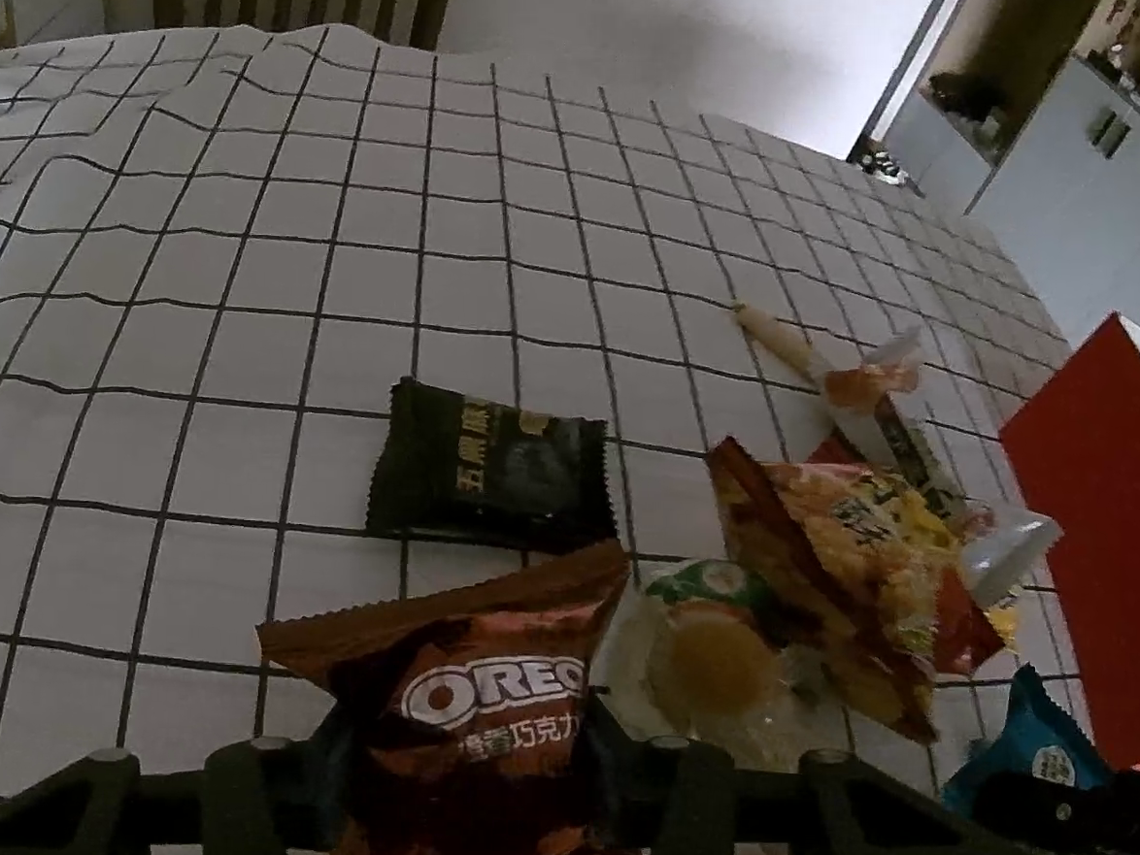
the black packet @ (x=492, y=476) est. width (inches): 1.7
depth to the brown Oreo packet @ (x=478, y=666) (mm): 131
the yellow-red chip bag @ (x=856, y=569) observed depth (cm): 17.9
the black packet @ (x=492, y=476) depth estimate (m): 0.211
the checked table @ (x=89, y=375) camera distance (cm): 23.0
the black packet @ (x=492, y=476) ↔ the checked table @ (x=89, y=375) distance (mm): 149
